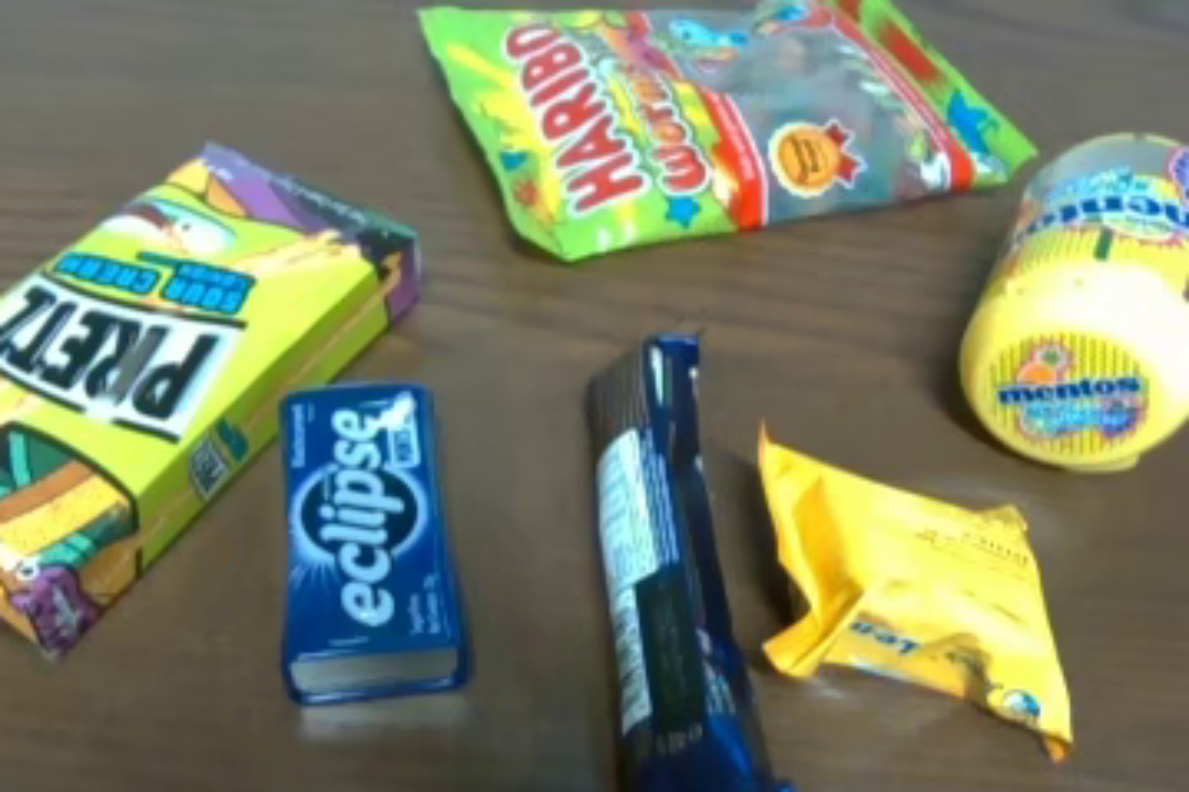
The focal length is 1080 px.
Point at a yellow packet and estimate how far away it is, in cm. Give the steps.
Location: (909, 565)
Edges: (890, 675), (942, 504)
Size in the image = √((942 - 890)² + (675 - 504)²) = 179 px
Physical size ≈ 3.9 cm
Depth = focal length · physical size / size in the image = 1080 · 3.9 / 179 = 23.5 cm
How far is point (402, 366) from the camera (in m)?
0.311
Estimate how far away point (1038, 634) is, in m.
0.226
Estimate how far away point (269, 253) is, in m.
0.292
